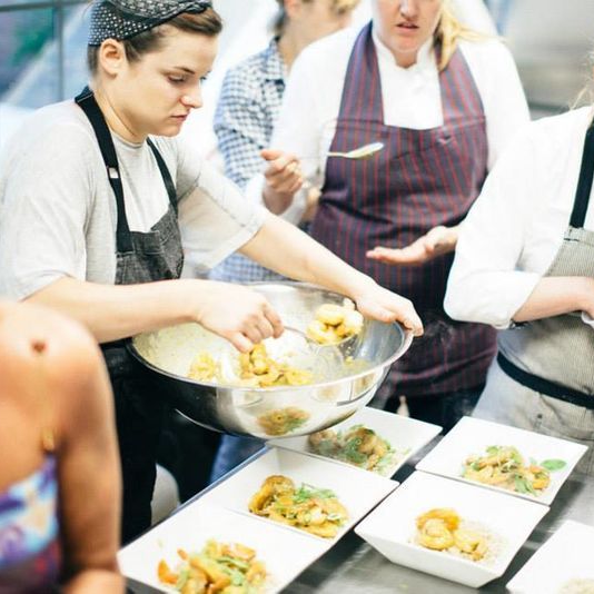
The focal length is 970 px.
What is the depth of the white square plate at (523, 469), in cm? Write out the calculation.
Opposite edges: (416, 468), (586, 447)
Physical size ≈ 35.3 cm
Size in the image = √((586 - 416)² + (468 - 447)²) = 171 px
Distance from the camera = focal length × physical size / size in the image = 970 × 35.3 / 171 = 200.2 cm
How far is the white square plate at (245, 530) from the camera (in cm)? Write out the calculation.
Opposite edges: (125, 547), (332, 546)
Physical size ≈ 34.1 cm
Size in the image = √((332 - 125)² + (547 - 546)²) = 207 px
Distance from the camera = focal length × physical size / size in the image = 970 × 34.1 / 207 = 159.8 cm
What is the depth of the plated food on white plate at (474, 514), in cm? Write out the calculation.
Opposite edges: (355, 531), (548, 508)
Physical size ≈ 33.8 cm
Size in the image = √((548 - 355)² + (531 - 508)²) = 194 px
Distance from the camera = focal length × physical size / size in the image = 970 × 33.8 / 194 = 169.0 cm
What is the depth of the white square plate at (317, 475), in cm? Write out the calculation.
Opposite edges: (197, 500), (397, 484)
Physical size ≈ 37.5 cm
Size in the image = √((397 - 197)² + (500 - 484)²) = 201 px
Distance from the camera = focal length × physical size / size in the image = 970 × 37.5 / 201 = 181.0 cm
